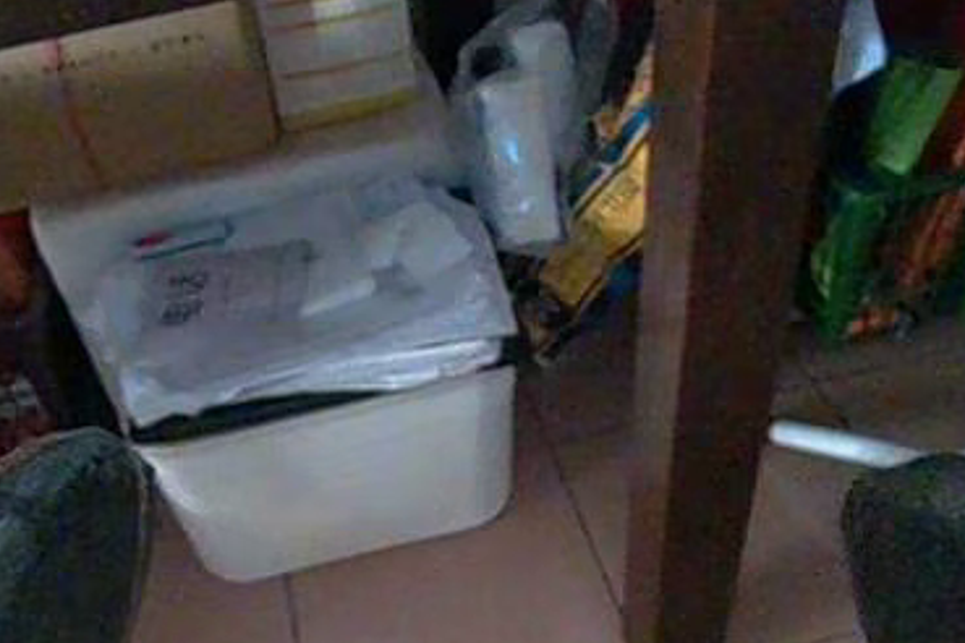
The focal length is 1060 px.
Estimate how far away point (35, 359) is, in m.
1.049
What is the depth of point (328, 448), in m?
0.865
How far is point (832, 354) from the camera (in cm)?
106.8
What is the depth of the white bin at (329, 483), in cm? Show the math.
Physical size ≈ 29.9 cm
Edges: (172, 516), (510, 447)
Apparent size = √((510 − 172)² + (516 − 447)²) = 345 px
Depth = focal length × physical size / apparent size = 1060 × 29.9 / 345 = 91.9 cm
